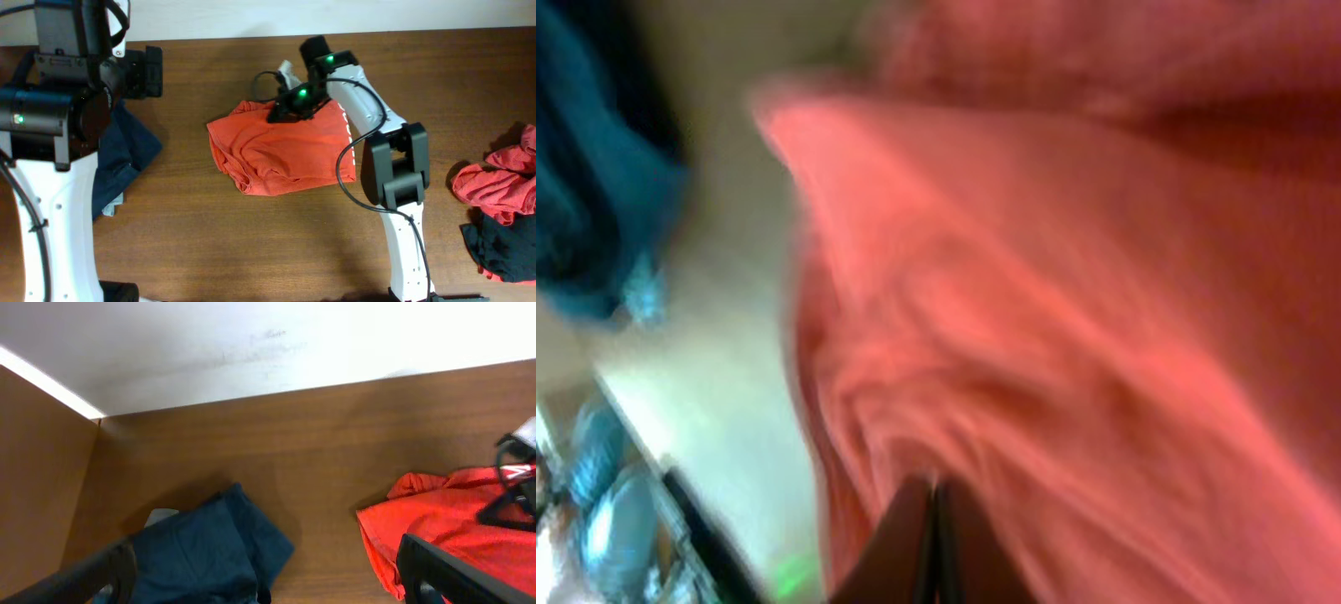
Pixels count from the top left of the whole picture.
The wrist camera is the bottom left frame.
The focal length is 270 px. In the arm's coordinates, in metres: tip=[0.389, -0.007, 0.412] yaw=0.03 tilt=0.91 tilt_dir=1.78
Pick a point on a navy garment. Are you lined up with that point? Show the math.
Navy garment: at (201, 545)
Going straight down, the gripper lands at: (322, 573)
Error right in the picture: about -0.194 m
Error up in the picture: about 0.041 m
Picture right, in the arm's axes = (cos(yaw), sin(yaw)) = (cos(0.03), sin(0.03)) = (1.000, 0.030)
Picture up, in the arm's axes = (-sin(yaw), cos(yaw)) = (-0.030, 1.000)
Move = error right * picture right + error up * picture up = -0.194 * (1.000, 0.030) + 0.041 * (-0.030, 1.000) = (-0.195, 0.035) m
New position = tip + move = (0.389, -0.007) + (-0.195, 0.035) = (0.194, 0.028) m
Length of the move = sqrt((-0.195)^2 + 0.035^2) = 0.198 m
Lined up (within 0.02 m)? 0.198 >= 0.02, so no
